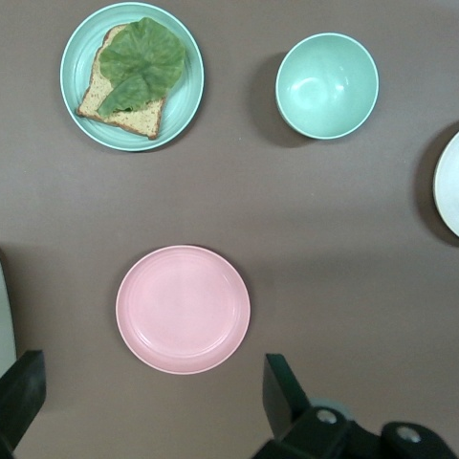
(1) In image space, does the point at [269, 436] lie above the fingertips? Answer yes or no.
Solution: No.
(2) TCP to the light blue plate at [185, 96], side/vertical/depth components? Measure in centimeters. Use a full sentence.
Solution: The move that takes the tool tip to the light blue plate at [185, 96], in its own frame, is 2.0 cm right, 22.5 cm up and 38.2 cm forward.
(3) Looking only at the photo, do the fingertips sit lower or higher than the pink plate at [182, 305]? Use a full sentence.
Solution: In the photo, the fingertips appear lower than the pink plate at [182, 305].
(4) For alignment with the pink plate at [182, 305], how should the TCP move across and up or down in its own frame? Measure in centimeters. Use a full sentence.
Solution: The alignment correction needed for the pink plate at [182, 305] in the gripper's frame is 1.6 cm right and 8.3 cm down.
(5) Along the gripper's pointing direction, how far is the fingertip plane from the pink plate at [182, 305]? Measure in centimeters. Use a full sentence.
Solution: The approach depth from the fingertips to the pink plate at [182, 305] is about 39.9 cm.
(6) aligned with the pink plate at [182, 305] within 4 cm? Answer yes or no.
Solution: no
